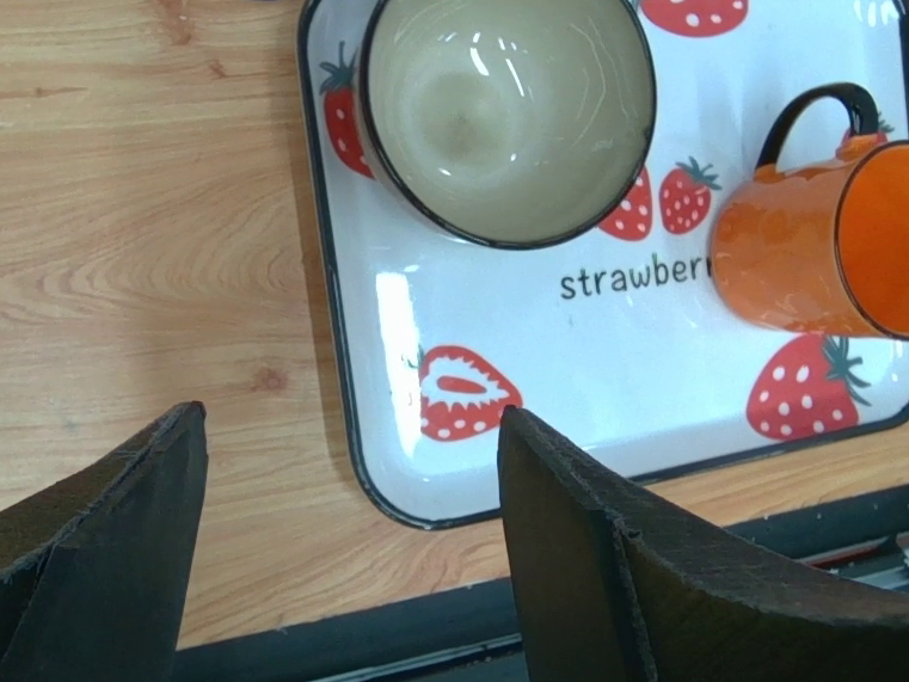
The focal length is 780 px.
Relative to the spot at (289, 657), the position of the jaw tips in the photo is higher.
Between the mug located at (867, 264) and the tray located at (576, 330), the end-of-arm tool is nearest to the tray.
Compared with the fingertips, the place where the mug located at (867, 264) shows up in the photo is higher.
